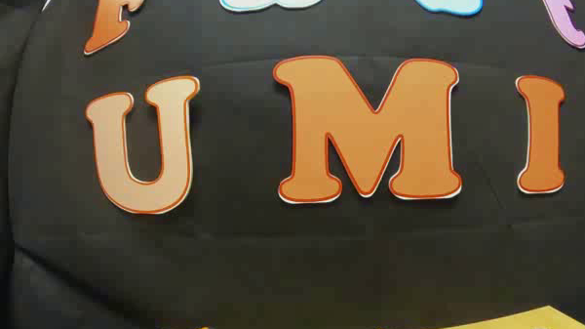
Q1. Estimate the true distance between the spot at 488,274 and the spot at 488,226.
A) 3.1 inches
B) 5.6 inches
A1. B

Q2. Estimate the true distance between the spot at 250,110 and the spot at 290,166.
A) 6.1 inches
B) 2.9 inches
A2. A

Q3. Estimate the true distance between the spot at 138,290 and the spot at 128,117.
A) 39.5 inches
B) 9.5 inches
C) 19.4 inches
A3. C

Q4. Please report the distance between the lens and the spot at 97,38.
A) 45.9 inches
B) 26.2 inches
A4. B

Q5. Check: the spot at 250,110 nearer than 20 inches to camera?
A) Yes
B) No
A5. B

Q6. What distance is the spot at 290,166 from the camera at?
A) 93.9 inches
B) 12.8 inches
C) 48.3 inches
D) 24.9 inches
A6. D

